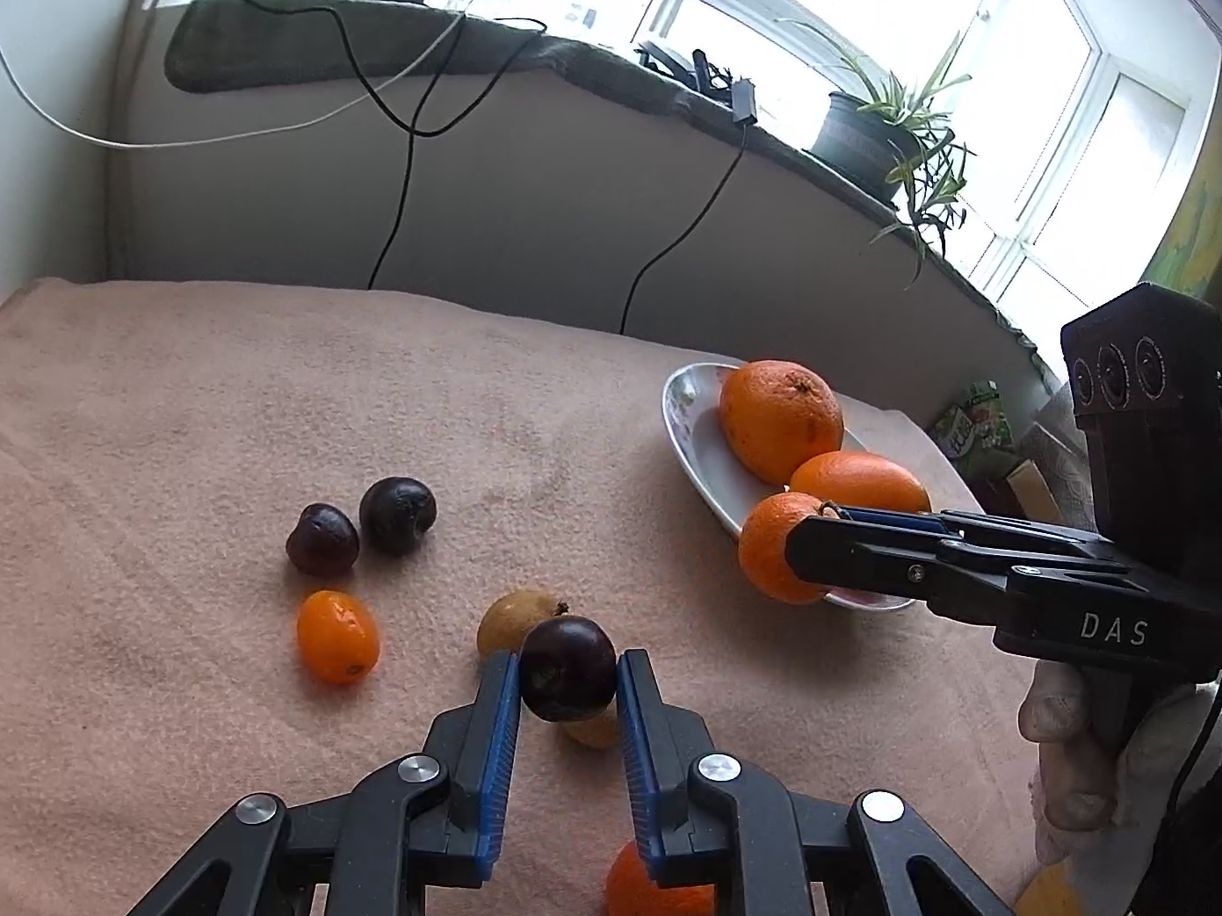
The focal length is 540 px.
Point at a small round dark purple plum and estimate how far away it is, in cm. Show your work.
Location: (568, 668)
Edge pixels: (568, 615), (568, 722)
Span in the image = 722 − 615 = 107 px
True span ≈ 2.4 cm
Distance = focal length × true span ÷ span in the image = 540 × 2.4 ÷ 107 = 12.1 cm
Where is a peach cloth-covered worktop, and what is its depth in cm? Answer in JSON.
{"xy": [141, 436], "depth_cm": 16.8}
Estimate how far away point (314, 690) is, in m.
0.139
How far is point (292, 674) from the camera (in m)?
0.140
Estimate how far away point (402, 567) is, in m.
0.181
